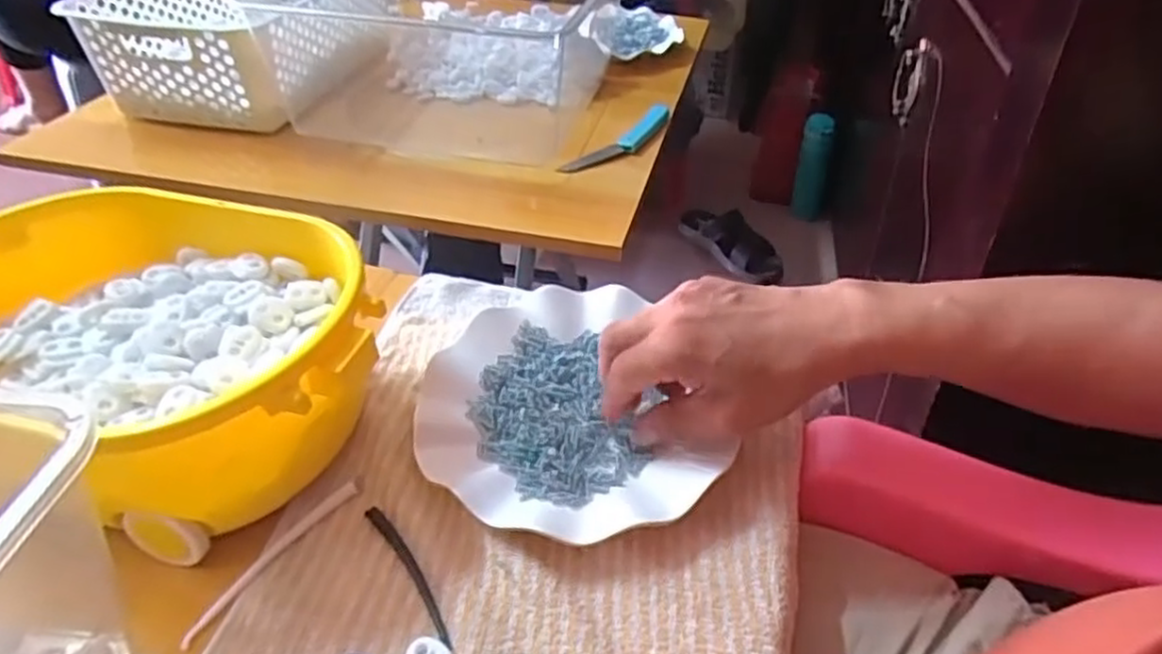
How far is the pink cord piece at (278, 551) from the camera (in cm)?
35.5
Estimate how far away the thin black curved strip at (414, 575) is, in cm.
35.1
